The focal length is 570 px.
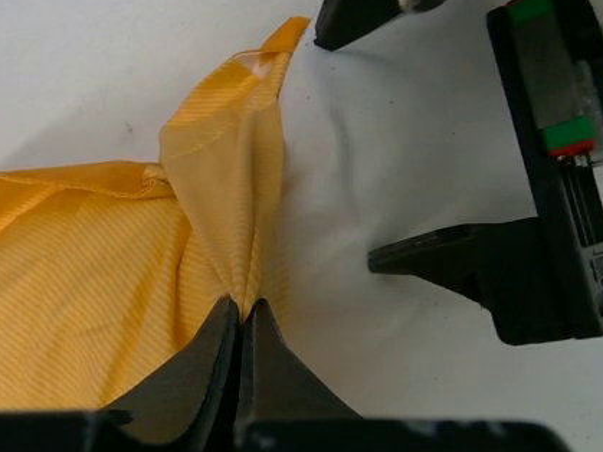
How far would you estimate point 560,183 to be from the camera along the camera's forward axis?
0.539 ft

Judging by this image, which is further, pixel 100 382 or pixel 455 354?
pixel 455 354

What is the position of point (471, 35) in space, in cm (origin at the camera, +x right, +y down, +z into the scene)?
(11.5, -12.9, 39.1)

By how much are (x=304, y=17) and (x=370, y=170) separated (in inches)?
4.82

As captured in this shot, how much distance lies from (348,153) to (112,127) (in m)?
0.185

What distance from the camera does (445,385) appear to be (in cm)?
39.4

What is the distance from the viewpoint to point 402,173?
38.7 cm

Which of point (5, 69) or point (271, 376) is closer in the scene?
point (271, 376)

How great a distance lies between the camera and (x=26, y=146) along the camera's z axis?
1.430 ft

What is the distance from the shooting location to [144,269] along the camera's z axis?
28.7cm

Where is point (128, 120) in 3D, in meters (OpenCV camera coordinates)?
(-0.134, -0.082, 0.430)

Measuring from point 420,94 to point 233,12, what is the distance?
6.06 inches

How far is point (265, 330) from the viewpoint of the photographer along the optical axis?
4.49 inches

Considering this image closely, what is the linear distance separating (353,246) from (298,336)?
2.90 inches

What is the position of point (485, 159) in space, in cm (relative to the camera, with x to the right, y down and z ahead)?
(12.4, -4.5, 38.9)

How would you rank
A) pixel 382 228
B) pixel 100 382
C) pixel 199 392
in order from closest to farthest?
pixel 199 392 < pixel 100 382 < pixel 382 228

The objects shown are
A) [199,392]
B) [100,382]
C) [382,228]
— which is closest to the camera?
[199,392]

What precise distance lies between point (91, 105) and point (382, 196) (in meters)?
0.235

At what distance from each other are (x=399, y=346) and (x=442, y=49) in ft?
0.673

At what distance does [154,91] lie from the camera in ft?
1.407

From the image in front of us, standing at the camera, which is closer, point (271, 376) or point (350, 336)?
point (271, 376)

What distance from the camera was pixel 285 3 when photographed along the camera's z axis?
42.2 cm

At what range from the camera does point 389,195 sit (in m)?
0.387
